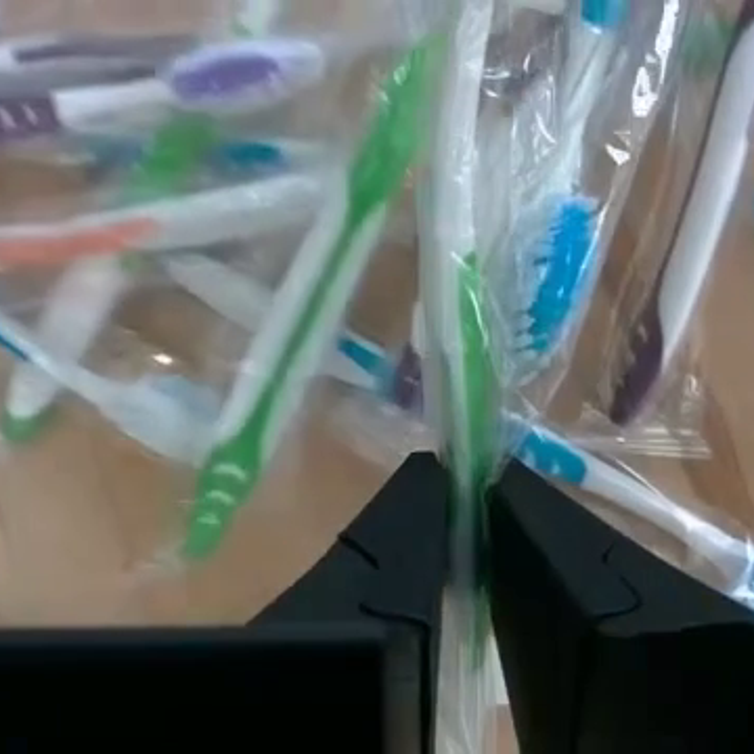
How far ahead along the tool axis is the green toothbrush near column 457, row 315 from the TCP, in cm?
2.8cm in the pointing direction.
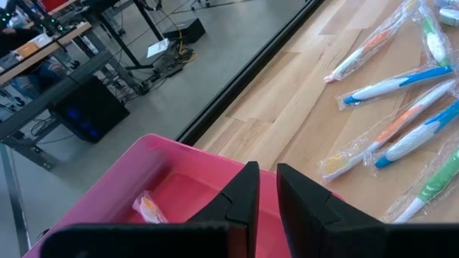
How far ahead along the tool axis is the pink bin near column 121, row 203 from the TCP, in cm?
14.0cm in the pointing direction.
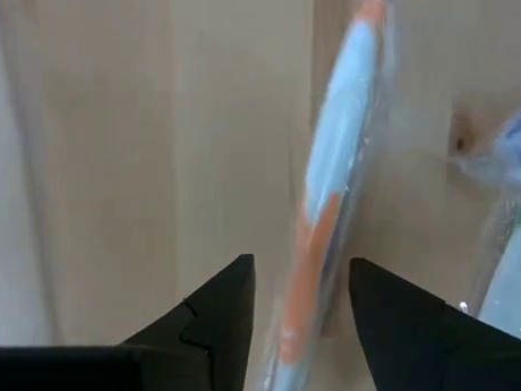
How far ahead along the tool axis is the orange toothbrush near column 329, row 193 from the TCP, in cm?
1.6cm in the pointing direction.
